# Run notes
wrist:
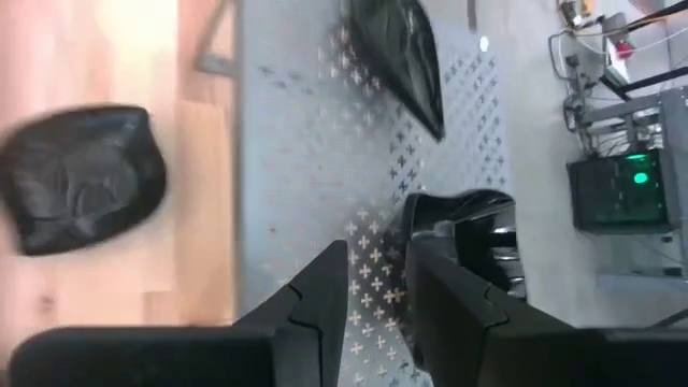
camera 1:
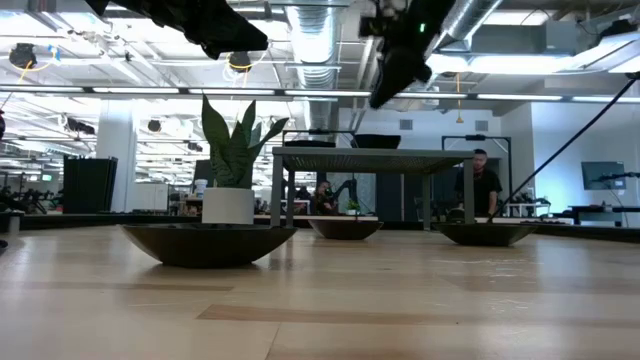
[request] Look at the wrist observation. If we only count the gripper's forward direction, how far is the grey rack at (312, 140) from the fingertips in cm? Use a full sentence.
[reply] The gripper's remaining advance to be level with the grey rack at (312, 140) is 8.3 centimetres.
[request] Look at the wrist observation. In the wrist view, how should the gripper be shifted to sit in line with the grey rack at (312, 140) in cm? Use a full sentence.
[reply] Depth aside, aligning with the grey rack at (312, 140) needs a move of 2.8 centimetres to the left and 1.9 centimetres up.
